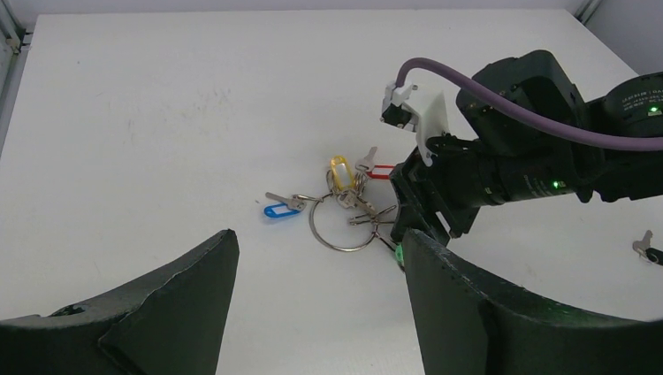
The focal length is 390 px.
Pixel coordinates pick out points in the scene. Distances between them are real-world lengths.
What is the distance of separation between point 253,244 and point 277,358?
127 mm

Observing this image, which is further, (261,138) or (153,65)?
(153,65)

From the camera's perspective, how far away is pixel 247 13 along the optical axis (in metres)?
0.715

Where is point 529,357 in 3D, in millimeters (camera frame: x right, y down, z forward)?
(30, 26, 58)

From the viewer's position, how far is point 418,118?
1.181 feet

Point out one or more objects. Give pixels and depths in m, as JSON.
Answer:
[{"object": "black-headed key", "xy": [659, 257], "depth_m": 0.503}]

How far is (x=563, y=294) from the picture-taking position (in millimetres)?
454

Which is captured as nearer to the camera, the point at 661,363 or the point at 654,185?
the point at 661,363

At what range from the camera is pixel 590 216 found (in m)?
0.534

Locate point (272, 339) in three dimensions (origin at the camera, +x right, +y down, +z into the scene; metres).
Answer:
(-0.058, 0.150, 0.378)

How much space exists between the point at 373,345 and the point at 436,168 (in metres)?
0.188

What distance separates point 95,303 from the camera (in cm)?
7.6

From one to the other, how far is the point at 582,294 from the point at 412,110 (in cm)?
31.8

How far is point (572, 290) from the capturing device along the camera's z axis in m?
0.459

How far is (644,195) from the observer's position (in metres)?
0.288

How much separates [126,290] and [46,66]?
646mm

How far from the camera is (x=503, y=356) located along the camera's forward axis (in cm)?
6.7

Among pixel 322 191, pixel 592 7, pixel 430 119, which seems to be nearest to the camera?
pixel 430 119
